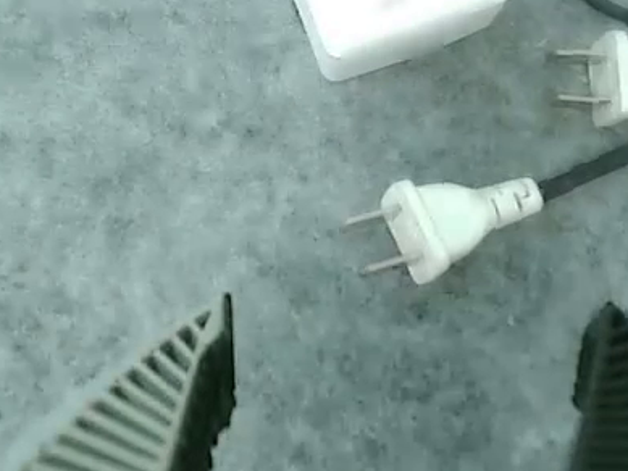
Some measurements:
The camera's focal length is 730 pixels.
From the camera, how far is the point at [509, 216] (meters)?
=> 0.164 meters
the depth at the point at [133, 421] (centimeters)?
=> 9.4 centimeters
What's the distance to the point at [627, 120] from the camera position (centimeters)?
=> 17.5 centimeters
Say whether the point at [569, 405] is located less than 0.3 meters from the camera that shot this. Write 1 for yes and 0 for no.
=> 1
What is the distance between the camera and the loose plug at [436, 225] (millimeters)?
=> 155 millimeters
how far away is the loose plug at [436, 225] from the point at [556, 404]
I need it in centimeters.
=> 4.9 centimeters
